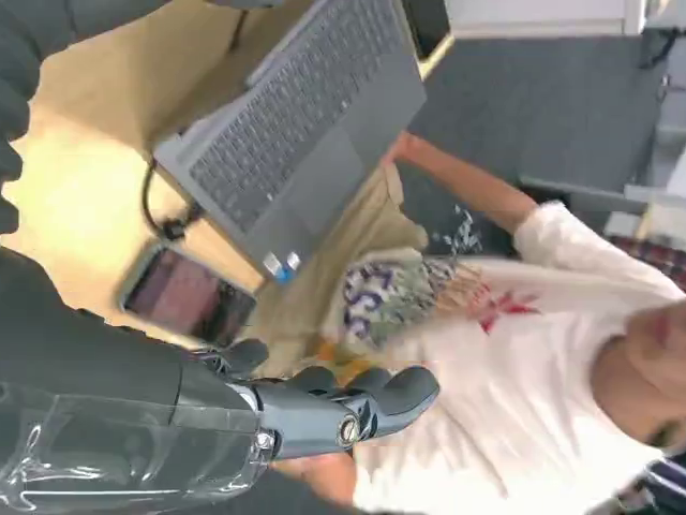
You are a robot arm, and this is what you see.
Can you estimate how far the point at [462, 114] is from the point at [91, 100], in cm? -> 195.9 cm.
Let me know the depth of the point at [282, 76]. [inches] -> 18.7 in.
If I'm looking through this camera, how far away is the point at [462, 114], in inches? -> 83.1 in.
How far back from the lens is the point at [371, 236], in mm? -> 880 mm.
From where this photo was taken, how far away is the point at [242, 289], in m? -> 0.547 m.
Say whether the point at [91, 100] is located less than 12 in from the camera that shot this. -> No.
